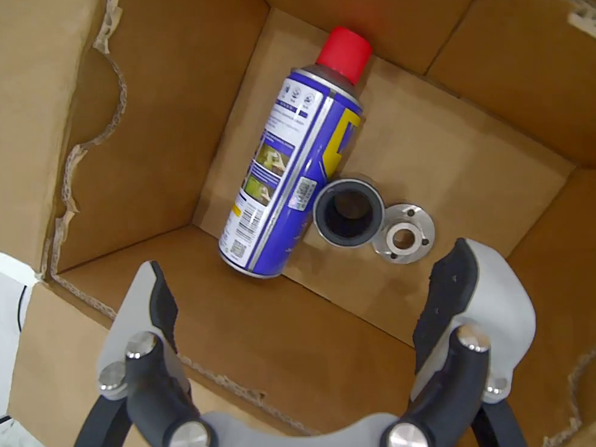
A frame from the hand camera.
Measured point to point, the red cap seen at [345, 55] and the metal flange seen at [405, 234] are 15.3 centimetres apart.
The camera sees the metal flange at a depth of 26.3 centimetres.
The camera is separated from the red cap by 19.4 centimetres.
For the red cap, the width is 3.2 centimetres.
